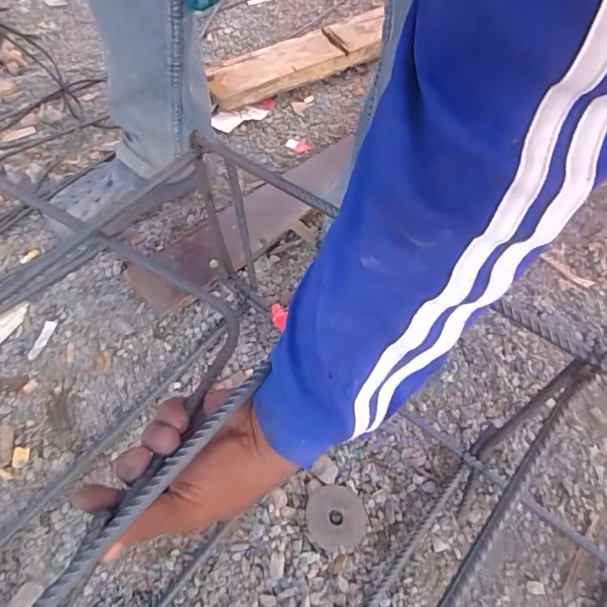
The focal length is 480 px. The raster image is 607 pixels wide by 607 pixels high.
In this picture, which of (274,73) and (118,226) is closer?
(118,226)

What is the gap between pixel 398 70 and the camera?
0.203 meters

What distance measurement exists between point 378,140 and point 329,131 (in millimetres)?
707

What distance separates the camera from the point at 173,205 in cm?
75.6

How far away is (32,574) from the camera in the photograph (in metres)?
0.470

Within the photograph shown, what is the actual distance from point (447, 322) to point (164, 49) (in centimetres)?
51.8

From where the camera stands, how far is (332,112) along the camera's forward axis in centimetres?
91.5

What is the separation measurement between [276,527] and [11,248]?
0.549m

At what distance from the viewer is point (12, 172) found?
0.791 m

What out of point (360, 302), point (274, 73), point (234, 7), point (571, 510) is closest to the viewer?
point (360, 302)

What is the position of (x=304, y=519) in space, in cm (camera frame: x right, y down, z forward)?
(0.1, 22.9, 50.6)

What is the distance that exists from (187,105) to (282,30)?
593 mm

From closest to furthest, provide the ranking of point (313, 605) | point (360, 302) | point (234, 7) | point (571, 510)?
1. point (360, 302)
2. point (313, 605)
3. point (571, 510)
4. point (234, 7)

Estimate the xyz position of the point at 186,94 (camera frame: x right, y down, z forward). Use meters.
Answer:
(-0.152, -0.273, 0.624)

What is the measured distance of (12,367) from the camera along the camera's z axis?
23.73 inches

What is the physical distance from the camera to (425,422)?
1.914 ft

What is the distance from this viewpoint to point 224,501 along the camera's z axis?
27.9 cm

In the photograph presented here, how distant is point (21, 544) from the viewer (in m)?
0.489

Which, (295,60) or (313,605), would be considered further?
(295,60)

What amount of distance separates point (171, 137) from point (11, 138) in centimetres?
38.2

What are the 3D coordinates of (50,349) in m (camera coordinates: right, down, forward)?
(-0.326, 0.060, 0.616)

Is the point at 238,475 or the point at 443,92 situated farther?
the point at 238,475

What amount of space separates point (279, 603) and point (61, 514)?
0.247 m
